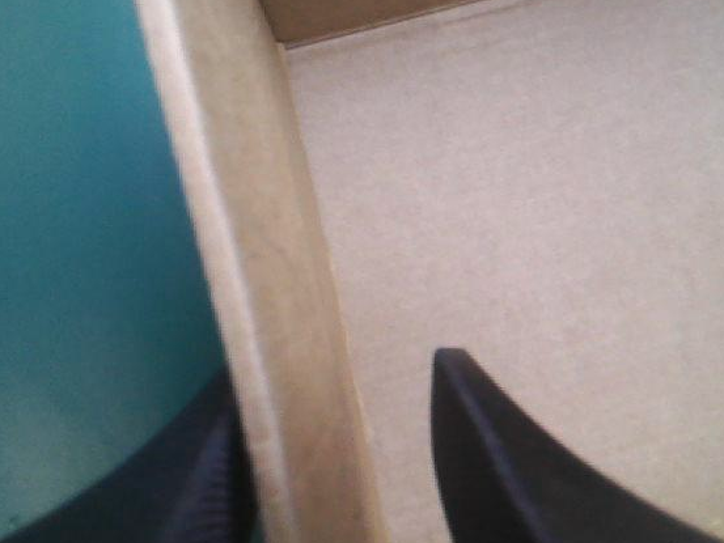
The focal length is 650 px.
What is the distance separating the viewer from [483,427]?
0.090 metres

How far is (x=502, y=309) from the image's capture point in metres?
0.180

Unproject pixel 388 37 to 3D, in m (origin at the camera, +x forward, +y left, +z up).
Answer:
(0.169, -0.007, 0.063)

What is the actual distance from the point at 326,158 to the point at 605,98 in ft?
0.255

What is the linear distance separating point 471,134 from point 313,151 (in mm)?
43

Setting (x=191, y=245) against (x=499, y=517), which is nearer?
(x=499, y=517)

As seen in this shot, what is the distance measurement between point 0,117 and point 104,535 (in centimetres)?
14.8

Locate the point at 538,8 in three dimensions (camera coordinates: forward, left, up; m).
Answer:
(0.172, -0.048, 0.071)

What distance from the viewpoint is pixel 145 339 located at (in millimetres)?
186

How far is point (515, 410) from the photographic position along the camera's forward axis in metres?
0.095

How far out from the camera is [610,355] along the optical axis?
182 mm

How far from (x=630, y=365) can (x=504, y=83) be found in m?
0.085

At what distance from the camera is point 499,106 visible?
6.84 inches

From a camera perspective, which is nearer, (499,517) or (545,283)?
(499,517)

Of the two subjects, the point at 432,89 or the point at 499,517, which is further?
the point at 432,89

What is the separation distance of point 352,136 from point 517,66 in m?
0.049

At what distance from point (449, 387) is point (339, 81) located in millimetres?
97

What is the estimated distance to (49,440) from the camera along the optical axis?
0.608ft

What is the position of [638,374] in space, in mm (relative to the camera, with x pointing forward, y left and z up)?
(183, -76, -28)

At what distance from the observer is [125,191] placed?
18.0 cm

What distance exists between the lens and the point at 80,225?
18.1cm
